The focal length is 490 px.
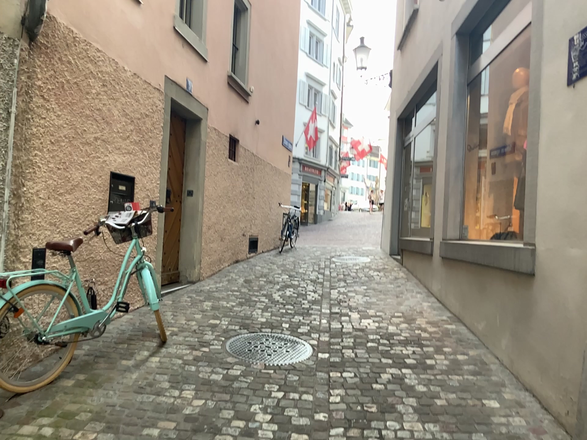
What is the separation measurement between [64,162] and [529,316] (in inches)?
133

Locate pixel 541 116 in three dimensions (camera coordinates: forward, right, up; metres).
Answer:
(3.20, 1.66, 0.68)

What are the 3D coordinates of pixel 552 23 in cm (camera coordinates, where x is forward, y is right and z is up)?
(310, 168, 126)

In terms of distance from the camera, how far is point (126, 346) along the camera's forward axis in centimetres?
365

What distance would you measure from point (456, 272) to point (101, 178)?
3.49m

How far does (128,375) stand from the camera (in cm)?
314

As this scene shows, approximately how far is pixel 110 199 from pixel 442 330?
3134 mm

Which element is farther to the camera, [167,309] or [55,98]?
[167,309]

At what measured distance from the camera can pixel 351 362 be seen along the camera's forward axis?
363 cm

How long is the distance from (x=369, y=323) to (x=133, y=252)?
2290 millimetres

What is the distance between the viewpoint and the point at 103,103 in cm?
395

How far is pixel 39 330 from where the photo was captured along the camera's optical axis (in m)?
3.00

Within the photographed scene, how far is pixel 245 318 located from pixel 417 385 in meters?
1.90

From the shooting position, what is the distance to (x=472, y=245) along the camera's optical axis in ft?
14.4

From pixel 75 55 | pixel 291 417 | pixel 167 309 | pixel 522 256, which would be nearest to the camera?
pixel 291 417

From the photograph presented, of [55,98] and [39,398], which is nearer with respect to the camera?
[39,398]

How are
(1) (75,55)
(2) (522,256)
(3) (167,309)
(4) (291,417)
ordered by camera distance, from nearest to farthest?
1. (4) (291,417)
2. (2) (522,256)
3. (1) (75,55)
4. (3) (167,309)

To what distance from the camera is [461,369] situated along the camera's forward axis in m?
3.48

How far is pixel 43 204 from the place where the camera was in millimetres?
3307

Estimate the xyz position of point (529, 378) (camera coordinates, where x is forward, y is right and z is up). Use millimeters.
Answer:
(3154, 1557, -1021)

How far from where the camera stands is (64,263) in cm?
332

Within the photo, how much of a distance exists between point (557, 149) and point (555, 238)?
0.54m
